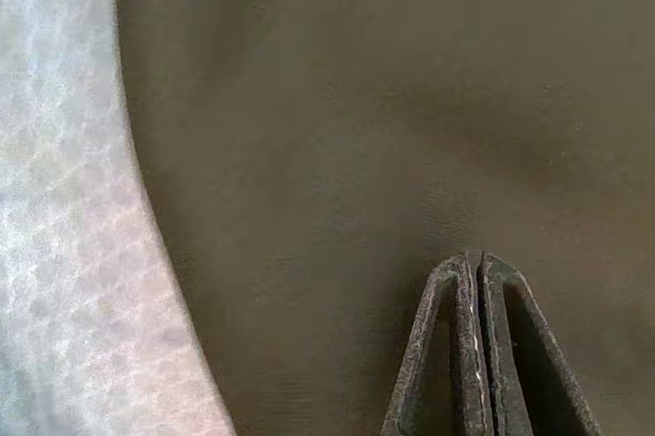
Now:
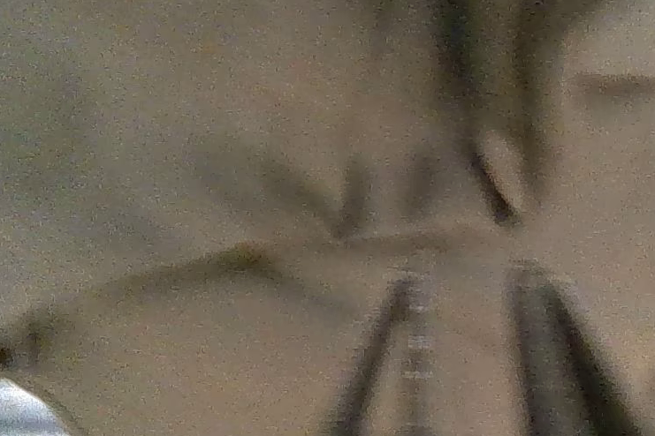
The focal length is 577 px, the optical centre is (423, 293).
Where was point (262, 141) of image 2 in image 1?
[632, 282]
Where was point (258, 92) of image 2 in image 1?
[641, 225]
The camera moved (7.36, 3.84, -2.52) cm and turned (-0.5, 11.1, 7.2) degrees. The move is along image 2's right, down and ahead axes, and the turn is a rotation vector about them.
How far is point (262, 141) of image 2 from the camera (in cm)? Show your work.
In image 1: (632, 282)
Lens distortion: small
Without the rotation = (632, 282) rotated by (0.5, -11.1, -7.2) degrees = (510, 260)
Disparity in x = 510 - 262 = 248 px
Pixels from centre = 510 - 423 = 87 px
Depth = (focal length * move right - pixels from centre * move ahead) / disparity = (577 * 7.36 - 87 * (-2.52)) / 248 = (4246.72 - (-219.24)) / 248 = 4465.96 / 248 = 18.0 cm
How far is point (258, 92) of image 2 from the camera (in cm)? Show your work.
In image 1: (641, 225)
Lens distortion: small
Without the rotation = (641, 225) rotated by (0.5, -11.1, -7.2) degrees = (511, 205)
Disparity in x = 511 - 258 = 253 px
Pixels from centre = 511 - 423 = 88 px
Depth = (focal length * move right - pixels from centre * move ahead) / disparity = (577 * 7.36 - 88 * (-2.52)) / 253 = (4246.72 - (-221.76)) / 253 = 4468.48 / 253 = 17.7 cm
